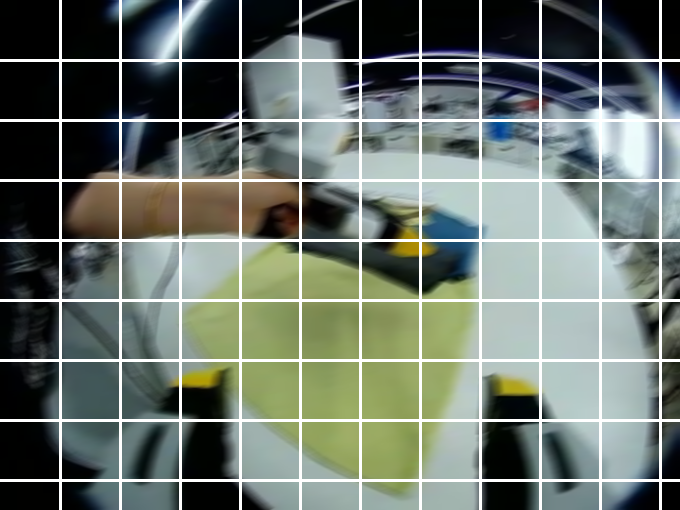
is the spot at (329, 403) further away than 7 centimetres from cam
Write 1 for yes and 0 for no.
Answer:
1
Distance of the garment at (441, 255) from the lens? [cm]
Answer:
29.4 centimetres
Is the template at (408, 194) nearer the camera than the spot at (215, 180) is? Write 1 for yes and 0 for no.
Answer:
0
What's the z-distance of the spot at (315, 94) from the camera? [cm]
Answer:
191.7 centimetres
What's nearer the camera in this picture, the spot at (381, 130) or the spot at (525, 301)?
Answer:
The spot at (525, 301)
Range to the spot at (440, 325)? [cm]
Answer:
21.2 centimetres
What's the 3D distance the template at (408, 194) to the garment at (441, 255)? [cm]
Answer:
26.8 centimetres
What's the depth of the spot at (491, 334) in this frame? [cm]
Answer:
19.0 centimetres
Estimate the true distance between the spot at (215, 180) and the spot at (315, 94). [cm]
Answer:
262.7 centimetres
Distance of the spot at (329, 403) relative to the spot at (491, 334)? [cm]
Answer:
17.1 centimetres
